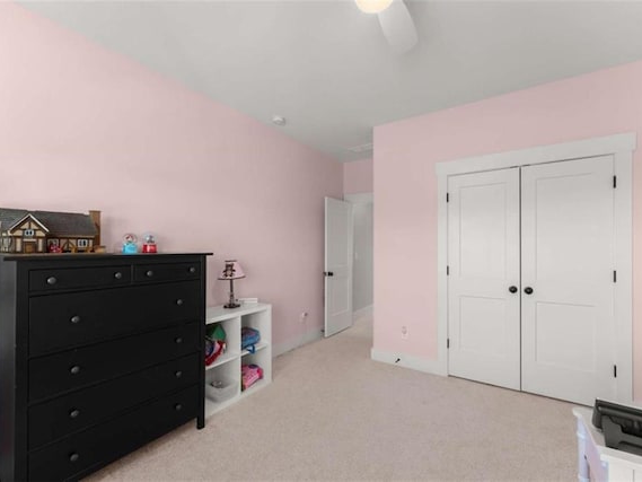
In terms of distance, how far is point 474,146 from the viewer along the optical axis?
2944mm

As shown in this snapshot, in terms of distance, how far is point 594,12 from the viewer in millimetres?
1795

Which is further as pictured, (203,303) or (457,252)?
(457,252)

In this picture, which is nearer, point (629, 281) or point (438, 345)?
point (629, 281)

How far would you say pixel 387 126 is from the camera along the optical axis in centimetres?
342

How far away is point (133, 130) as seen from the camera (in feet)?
7.50

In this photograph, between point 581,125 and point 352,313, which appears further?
point 352,313

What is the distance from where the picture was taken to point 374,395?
2.64 metres

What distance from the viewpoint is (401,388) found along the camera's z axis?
2765mm

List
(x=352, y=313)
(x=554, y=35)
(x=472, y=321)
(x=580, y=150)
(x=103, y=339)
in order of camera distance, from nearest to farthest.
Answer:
(x=103, y=339) → (x=554, y=35) → (x=580, y=150) → (x=472, y=321) → (x=352, y=313)

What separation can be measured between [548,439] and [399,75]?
9.27ft

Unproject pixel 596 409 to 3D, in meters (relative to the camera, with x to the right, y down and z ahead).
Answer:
(1.06, 0.65, 1.17)

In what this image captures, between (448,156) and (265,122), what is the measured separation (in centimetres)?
198

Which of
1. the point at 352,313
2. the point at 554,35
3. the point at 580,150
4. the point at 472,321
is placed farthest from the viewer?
the point at 352,313

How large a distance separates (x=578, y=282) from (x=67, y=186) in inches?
151

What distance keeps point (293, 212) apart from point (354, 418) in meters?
2.41

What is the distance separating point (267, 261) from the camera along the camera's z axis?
351cm

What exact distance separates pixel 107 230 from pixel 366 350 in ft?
9.79

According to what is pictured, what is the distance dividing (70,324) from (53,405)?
386 mm

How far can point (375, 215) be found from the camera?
137 inches

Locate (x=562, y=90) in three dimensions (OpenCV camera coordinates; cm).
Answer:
(202, -125, 255)

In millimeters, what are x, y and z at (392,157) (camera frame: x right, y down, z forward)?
(791, -928, 3396)

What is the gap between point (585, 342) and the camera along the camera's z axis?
248 cm
